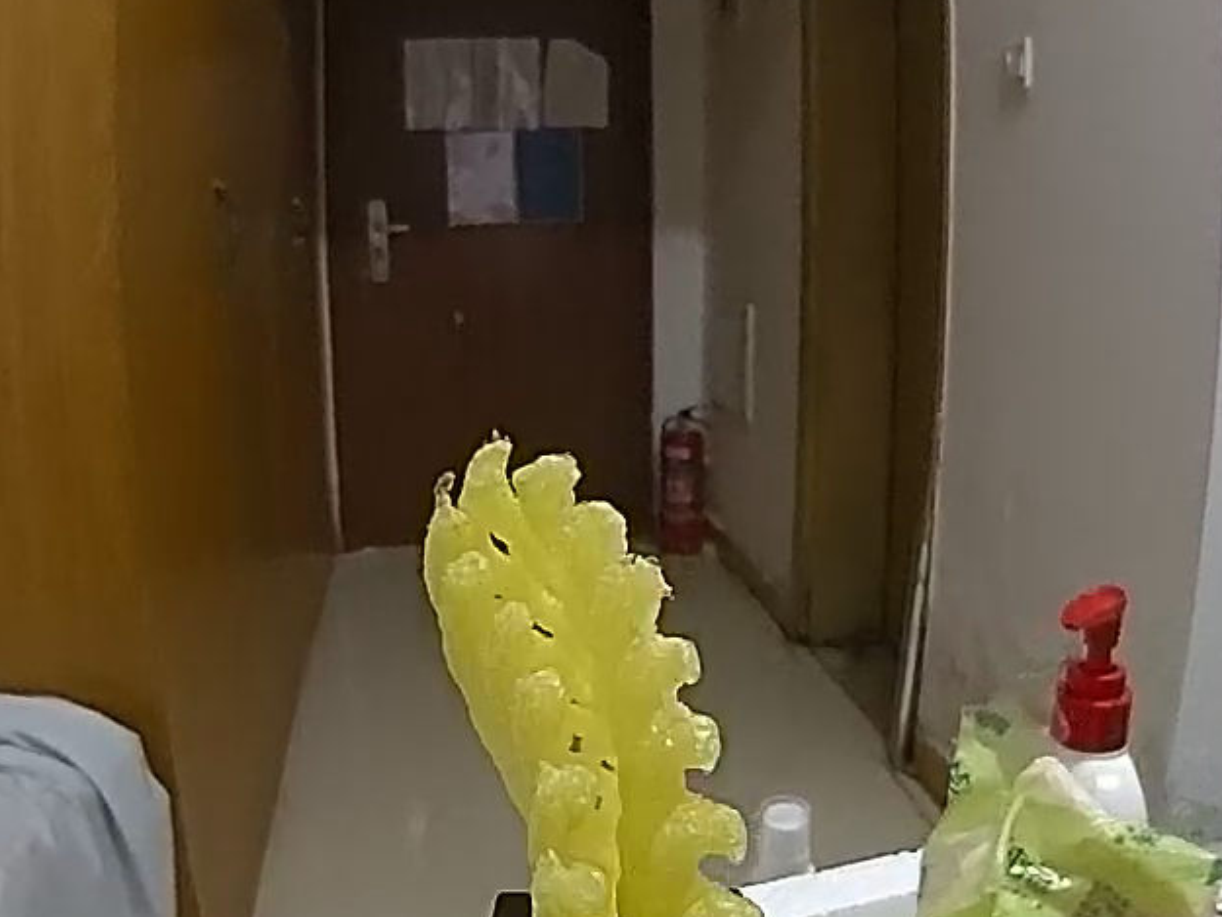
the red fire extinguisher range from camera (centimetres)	382
